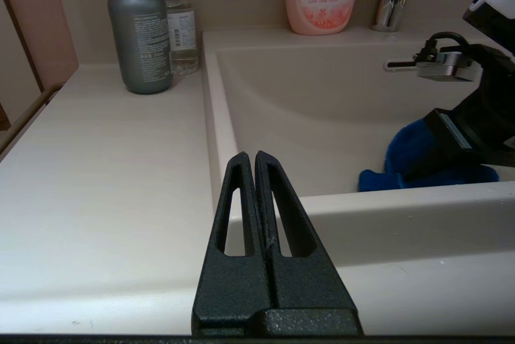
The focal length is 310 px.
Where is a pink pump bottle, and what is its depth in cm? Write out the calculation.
Pixel: (318, 17)
Edges: (288, 17), (349, 17)
Size in the image = 349 - 288 = 61 px
True size ≈ 10.0 cm
Distance = focal length × true size / size in the image = 310 × 10.0 / 61 = 50.8 cm
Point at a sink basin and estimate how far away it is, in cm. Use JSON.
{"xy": [307, 104], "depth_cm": 49.4}
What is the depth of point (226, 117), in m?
0.278
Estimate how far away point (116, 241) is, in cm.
25.2
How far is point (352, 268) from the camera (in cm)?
21.6
